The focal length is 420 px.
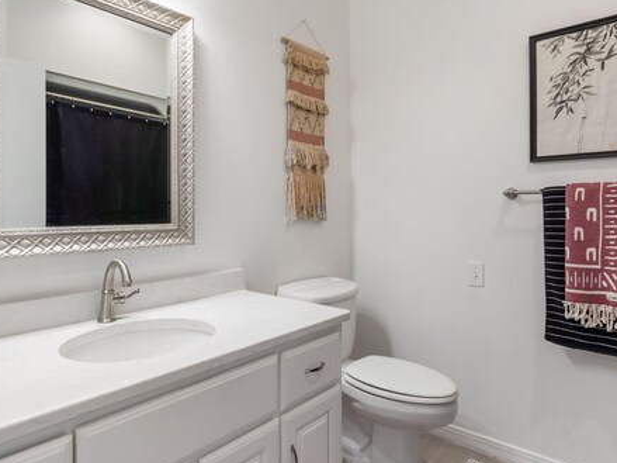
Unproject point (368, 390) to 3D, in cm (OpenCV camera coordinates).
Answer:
(23, 61, 169)

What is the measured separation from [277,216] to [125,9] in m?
1.04

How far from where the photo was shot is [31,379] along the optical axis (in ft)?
2.67

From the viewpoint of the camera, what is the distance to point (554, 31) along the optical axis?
5.84ft

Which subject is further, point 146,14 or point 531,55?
point 531,55

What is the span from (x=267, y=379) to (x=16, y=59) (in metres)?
1.12

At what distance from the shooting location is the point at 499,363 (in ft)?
6.61

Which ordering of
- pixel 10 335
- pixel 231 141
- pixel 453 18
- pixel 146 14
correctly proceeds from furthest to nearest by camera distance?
pixel 453 18 → pixel 231 141 → pixel 146 14 → pixel 10 335

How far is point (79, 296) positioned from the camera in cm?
121

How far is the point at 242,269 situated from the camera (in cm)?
174

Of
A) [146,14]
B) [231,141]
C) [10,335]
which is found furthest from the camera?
[231,141]

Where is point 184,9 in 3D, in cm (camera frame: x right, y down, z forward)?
(-47, -84, 149)

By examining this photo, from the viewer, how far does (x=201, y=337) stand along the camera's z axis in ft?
4.11

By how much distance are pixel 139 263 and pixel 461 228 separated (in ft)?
4.82

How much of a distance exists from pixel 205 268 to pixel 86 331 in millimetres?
557

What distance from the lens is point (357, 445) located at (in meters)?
1.89

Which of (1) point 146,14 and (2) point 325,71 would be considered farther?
(2) point 325,71

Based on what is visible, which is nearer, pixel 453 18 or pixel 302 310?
pixel 302 310

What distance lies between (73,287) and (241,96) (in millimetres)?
1008

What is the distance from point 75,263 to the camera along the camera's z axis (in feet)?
4.06

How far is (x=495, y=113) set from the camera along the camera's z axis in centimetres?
195

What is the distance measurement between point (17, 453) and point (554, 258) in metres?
1.85

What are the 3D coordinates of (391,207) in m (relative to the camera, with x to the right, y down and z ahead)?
(0.43, -0.13, 2.27)
